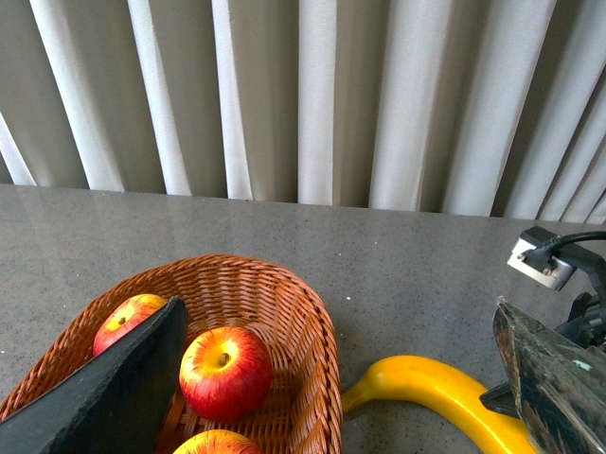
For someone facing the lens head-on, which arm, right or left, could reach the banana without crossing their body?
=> left
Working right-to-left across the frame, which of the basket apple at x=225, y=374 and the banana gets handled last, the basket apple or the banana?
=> the basket apple
